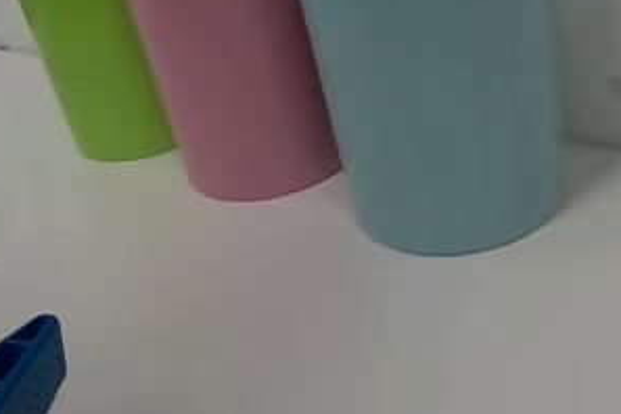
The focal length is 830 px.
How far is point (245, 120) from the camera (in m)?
0.601
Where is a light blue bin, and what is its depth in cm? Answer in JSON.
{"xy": [429, 19], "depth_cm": 45.2}
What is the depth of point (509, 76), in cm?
47.9
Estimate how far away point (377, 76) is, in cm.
47.7
